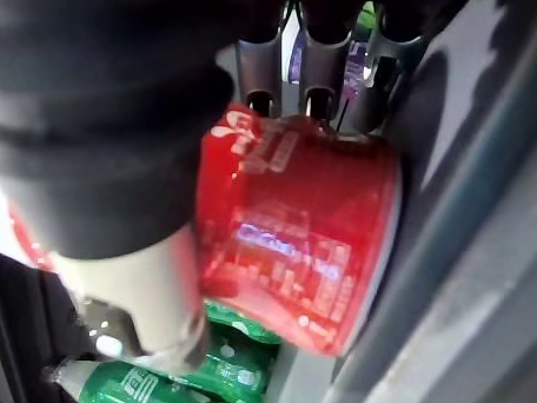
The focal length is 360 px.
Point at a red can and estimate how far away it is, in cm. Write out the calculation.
Position in the image: (299, 200)
Opposite edges: (257, 320), (319, 125)
Size in the image = √((319 − 257)² + (320 − 125)²) = 205 px
True size ≈ 6.2 cm
Distance from the camera = focal length × true size ÷ size in the image = 360 × 6.2 ÷ 205 = 10.9 cm
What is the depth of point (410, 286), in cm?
8.9
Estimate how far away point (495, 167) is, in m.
0.071
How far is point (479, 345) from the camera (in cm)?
7.0
